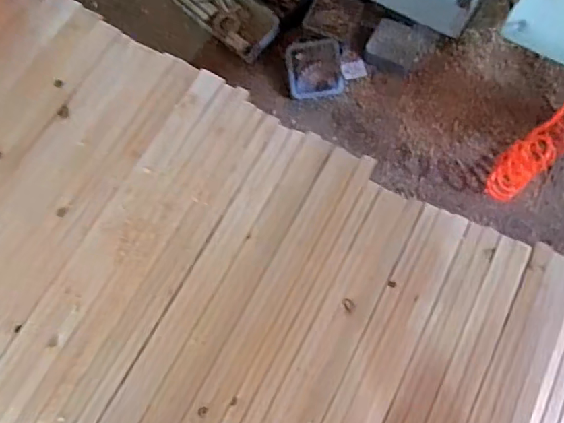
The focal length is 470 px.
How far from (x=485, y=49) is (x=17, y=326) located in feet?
4.860

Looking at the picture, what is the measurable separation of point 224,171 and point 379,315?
25.8 centimetres

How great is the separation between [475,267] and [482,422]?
169 millimetres

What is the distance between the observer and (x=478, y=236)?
57.2 cm

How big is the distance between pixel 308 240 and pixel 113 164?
264mm

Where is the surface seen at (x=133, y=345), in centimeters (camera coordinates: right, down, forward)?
(-16.3, 14.8, 51.2)

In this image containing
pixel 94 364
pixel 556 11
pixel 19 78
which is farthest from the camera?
pixel 556 11

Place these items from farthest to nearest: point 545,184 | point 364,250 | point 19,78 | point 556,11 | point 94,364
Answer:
point 545,184 → point 556,11 → point 19,78 → point 364,250 → point 94,364

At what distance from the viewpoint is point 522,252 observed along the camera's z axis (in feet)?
1.846

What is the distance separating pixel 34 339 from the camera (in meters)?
0.517

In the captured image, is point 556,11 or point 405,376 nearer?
point 405,376

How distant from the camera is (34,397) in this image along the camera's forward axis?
1.617 feet

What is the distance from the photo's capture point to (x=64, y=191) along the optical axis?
584mm

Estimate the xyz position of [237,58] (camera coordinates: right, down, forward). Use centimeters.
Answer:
(-14.0, -47.5, 149.6)

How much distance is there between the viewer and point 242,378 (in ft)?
1.663

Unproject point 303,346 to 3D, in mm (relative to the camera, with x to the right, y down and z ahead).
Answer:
(23, 151, 522)

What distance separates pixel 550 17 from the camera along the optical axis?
75.3cm

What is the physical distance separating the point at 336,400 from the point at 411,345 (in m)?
0.103

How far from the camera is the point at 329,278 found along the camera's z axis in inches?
21.61

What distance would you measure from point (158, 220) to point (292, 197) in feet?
0.546

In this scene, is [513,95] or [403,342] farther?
[513,95]

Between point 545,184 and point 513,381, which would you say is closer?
point 513,381

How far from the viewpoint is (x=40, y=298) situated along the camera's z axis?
0.532 m
